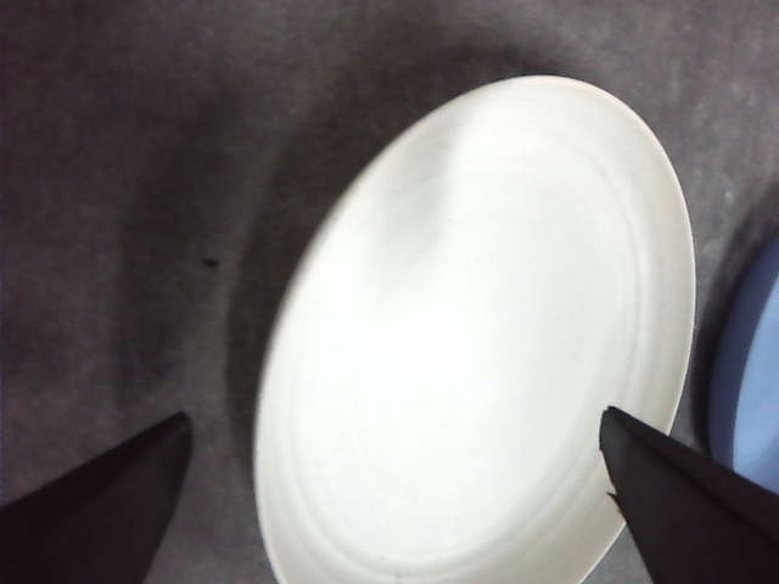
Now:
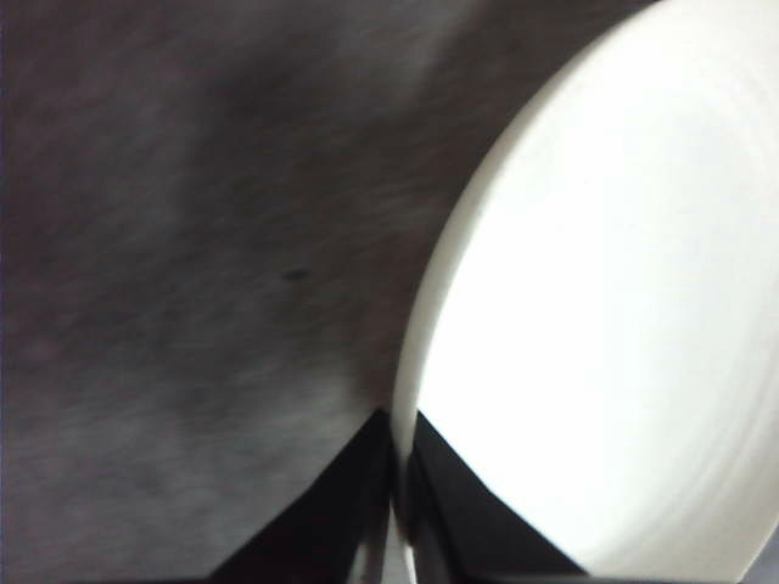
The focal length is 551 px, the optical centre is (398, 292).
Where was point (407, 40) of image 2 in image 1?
[294, 70]
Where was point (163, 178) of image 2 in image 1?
[91, 178]
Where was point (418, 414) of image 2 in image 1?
moved
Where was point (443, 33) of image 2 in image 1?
[325, 64]
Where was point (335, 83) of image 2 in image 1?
[235, 102]
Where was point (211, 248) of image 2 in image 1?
[134, 238]
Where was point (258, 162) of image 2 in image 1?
[172, 166]
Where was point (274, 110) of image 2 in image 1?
[184, 123]
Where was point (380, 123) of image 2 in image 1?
[277, 135]
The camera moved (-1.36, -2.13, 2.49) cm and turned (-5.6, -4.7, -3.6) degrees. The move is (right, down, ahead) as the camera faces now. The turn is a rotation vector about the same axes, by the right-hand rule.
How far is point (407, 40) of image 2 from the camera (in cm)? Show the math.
Same point in image 1: (294, 70)
Lens distortion: small
Without the rotation = (294, 70) rotated by (5.6, 4.7, 3.6) degrees = (353, 3)
Parallax in x = 353 - 407 = -54 px
Pixels from centre = 353 - 398 = -45 px
Depth = (focal length * move right - pixels from centre * move ahead) / parallax = (551 * (-1.36) - (-45) * 2.49) / (-54) = (-749.36 - (-112.05)) / (-54) = -637.31 / (-54) = 11.8 cm
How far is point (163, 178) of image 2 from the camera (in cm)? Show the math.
Same point in image 1: (91, 178)
Lens distortion: small
Without the rotation = (91, 178) rotated by (5.6, 4.7, 3.6) degrees = (150, 109)
Parallax in y = 109 - 178 = -69 px
Pixels from centre = 109 - 292 = -183 px
Depth = (focal length * move down - pixels from centre * move ahead) / parallax = (551 * (-2.13) - (-183) * 2.49) / (-69) = (-1173.63 - (-455.67)) / (-69) = -717.96 / (-69) = 10.4 cm
